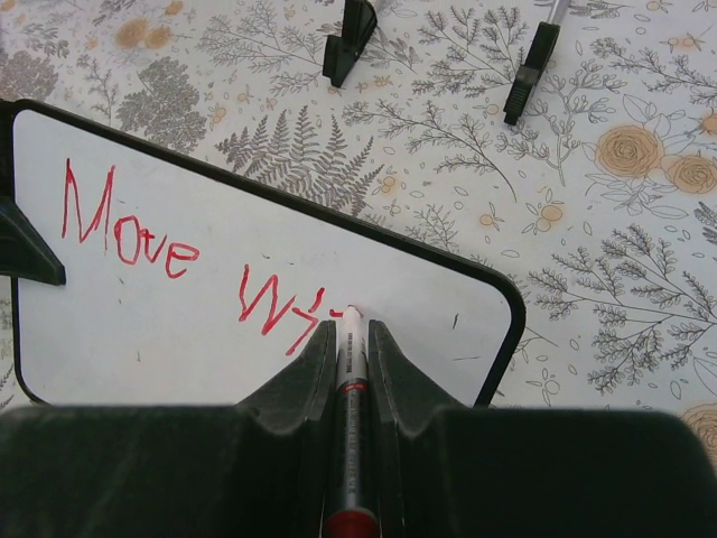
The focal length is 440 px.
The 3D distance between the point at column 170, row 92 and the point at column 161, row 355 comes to 0.295 m.
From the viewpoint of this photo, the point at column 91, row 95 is 0.459 m away.
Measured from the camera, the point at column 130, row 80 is 0.450 m away.
